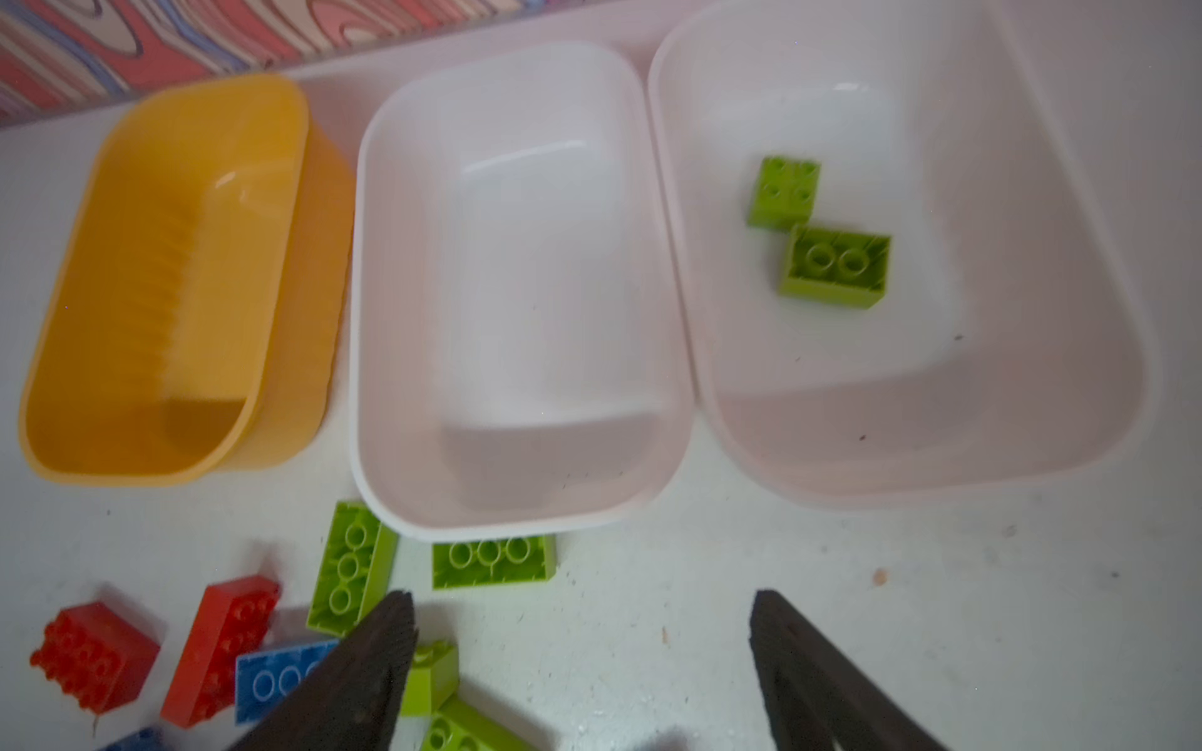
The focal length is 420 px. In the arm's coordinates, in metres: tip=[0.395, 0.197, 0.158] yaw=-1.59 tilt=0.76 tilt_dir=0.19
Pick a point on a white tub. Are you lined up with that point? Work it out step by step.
White tub: at (878, 402)
Where the gripper would land if lowered vertically: (626, 544)
Gap right in the picture ≈ 0.137 m
Gap up in the picture ≈ 0.069 m
Picture right, in the arm's axes = (cos(yaw), sin(yaw)) = (cos(-1.59), sin(-1.59)) = (-0.019, -1.000)
Picture up, in the arm's axes = (-sin(yaw), cos(yaw)) = (1.000, -0.019)
Move = gap right · picture right + gap up · picture up = 0.137 · (-0.019, -1.000) + 0.069 · (1.000, -0.019) = (0.066, -0.138) m
Target = tip + move = (0.395, 0.197) + (0.066, -0.138) = (0.461, 0.059) m
Distance to move = √(0.066² + (-0.138)²) = 0.153 m
Lined up (within 0.02 m)? 0.153 ≥ 0.02, so no
